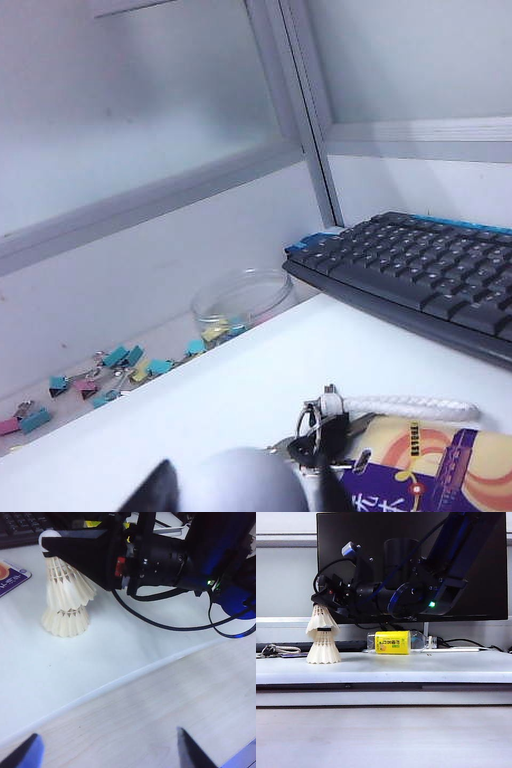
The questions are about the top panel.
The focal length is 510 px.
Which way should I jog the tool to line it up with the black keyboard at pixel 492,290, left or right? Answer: right
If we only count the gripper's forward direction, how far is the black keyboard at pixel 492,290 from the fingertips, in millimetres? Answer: 216 mm
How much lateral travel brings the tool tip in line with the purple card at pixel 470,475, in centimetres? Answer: right 8.5 cm
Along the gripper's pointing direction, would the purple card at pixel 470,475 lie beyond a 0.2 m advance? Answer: no
